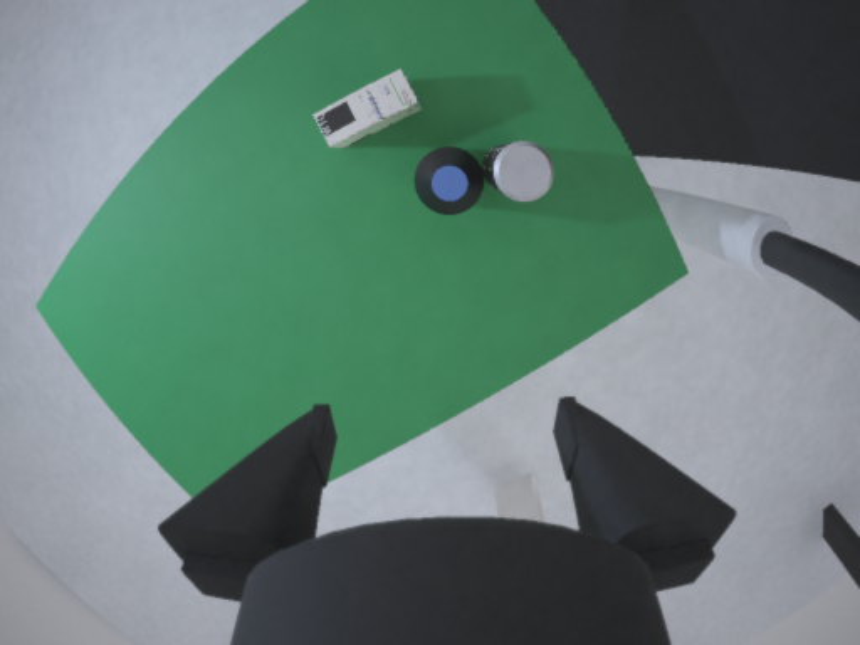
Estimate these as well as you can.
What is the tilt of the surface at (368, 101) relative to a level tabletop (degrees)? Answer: 0
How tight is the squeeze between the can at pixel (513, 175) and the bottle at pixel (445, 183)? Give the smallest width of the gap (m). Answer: 0.006
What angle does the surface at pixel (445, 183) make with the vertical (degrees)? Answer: 90
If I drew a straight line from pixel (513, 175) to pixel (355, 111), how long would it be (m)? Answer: 0.171
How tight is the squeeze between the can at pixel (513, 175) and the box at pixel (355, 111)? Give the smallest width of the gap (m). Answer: 0.088
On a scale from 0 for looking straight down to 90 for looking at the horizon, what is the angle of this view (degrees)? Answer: 21
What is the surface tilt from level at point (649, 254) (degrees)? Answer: 0
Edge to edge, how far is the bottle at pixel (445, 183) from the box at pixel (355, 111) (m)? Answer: 0.050
